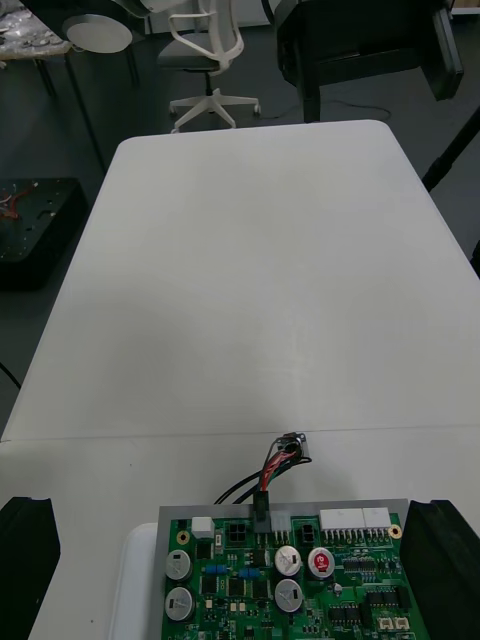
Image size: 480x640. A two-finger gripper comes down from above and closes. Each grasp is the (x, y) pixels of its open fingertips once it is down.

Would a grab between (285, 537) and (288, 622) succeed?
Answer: Yes

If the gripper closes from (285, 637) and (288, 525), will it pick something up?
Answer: Yes

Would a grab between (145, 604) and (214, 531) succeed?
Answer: No

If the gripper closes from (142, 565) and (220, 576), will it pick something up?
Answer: Yes

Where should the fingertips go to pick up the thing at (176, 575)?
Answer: [[159, 567], [203, 566]]

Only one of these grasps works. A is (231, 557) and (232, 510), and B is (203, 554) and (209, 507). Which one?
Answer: B

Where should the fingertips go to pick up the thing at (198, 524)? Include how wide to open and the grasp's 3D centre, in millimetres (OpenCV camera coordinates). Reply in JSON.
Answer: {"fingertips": [[188, 515], [223, 544]], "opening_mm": 33, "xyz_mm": [-21, 155, 290]}

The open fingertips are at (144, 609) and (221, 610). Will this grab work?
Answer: Yes

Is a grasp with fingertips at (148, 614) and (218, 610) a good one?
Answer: Yes

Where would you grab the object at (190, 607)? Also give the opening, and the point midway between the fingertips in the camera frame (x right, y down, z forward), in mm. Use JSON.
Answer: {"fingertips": [[153, 599], [210, 617]], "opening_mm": 41, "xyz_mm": [-36, 194, 263]}

